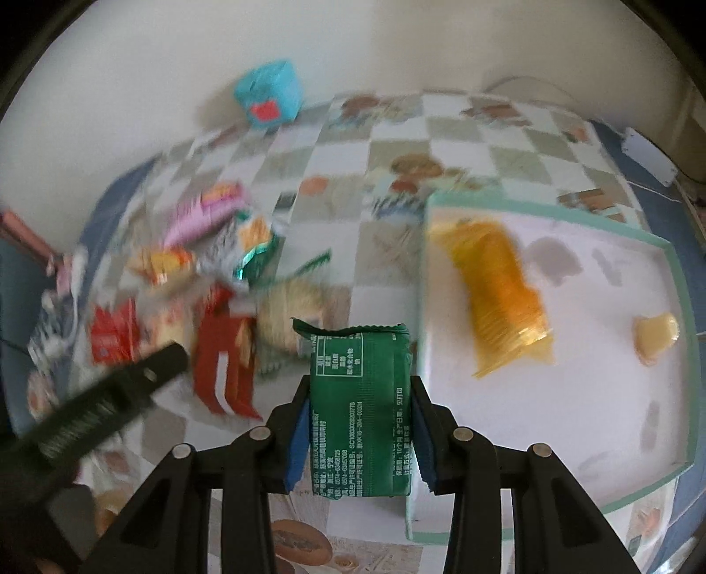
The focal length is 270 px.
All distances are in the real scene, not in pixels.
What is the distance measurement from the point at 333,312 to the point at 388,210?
100 millimetres

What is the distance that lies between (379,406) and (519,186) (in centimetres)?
24.2

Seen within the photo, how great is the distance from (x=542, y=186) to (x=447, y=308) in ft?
0.585

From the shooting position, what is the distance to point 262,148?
298 millimetres

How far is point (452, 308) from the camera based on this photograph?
0.179 meters

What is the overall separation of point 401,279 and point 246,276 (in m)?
0.122

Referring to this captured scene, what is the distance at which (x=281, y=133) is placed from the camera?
30.7cm

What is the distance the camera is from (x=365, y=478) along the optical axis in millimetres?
91

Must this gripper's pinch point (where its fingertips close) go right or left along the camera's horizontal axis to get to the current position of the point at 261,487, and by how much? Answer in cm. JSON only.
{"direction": "left", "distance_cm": 2.6}

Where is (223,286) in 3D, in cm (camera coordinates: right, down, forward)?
(-11.2, -2.0, 20.7)

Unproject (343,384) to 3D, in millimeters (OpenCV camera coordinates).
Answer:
(-6, 28, 103)

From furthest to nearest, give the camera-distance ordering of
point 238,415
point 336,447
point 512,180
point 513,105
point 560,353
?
point 513,105
point 512,180
point 238,415
point 560,353
point 336,447

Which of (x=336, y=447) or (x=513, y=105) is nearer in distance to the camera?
(x=336, y=447)

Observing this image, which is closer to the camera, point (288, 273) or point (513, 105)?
point (288, 273)

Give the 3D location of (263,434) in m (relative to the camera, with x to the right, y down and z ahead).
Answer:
(-0.030, 0.039, 0.075)

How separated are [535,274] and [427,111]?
0.254 m

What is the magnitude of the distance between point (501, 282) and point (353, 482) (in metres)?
0.125

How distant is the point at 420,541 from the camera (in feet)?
0.347

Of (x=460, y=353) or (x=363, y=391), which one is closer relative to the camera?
(x=363, y=391)

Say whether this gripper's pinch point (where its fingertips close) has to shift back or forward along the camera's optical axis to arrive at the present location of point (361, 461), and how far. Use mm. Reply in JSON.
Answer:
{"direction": "back", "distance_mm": 36}

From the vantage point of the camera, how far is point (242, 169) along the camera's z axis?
0.288 meters

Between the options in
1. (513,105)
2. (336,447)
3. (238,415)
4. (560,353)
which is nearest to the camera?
(336,447)

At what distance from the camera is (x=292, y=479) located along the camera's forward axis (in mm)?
69

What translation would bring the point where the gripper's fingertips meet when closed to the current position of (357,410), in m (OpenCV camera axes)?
(-0.001, 0.002, -0.030)

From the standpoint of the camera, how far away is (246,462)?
63 mm

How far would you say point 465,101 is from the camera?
273mm

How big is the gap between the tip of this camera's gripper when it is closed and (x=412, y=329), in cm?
6.8
